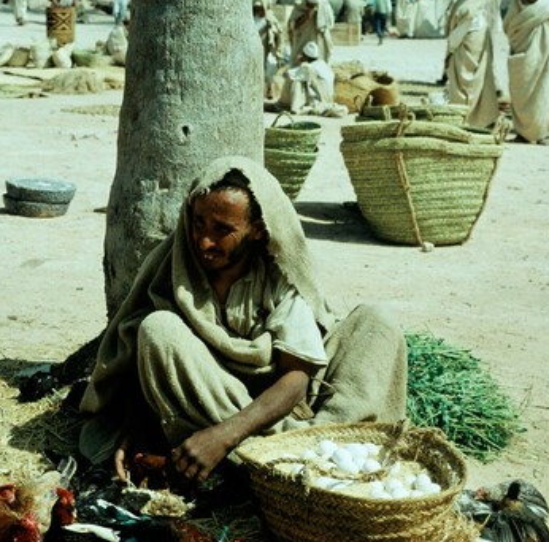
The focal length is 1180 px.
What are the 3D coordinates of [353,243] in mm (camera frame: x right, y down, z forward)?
(550, -195, 8308)

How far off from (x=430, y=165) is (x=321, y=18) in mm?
8568

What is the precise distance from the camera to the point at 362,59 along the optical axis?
2624 centimetres

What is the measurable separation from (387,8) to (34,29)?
375 inches

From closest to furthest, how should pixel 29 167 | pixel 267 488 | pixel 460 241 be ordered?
pixel 267 488
pixel 460 241
pixel 29 167

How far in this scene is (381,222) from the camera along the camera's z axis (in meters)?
8.25

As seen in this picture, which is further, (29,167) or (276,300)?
(29,167)

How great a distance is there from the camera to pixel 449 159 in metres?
7.90

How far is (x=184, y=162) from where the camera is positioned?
4.73 m

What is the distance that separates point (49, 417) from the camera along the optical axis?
459 centimetres

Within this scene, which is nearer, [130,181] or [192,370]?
[192,370]

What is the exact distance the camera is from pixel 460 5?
13.3 meters

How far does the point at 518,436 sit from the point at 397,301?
6.62 feet

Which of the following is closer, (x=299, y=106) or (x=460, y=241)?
(x=460, y=241)

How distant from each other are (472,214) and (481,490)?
174 inches

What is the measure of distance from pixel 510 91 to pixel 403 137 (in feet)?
21.3

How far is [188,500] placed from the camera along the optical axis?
3952 millimetres

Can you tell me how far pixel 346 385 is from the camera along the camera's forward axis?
4114mm

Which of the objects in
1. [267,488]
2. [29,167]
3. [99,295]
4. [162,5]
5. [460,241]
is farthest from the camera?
[29,167]

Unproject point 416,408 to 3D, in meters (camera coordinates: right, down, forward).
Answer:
(0.56, 0.54, 4.67)

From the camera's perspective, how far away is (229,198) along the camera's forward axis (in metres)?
3.74

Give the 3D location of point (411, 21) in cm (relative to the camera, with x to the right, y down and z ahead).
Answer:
(437, -797, 3770)

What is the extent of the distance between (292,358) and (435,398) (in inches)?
40.8
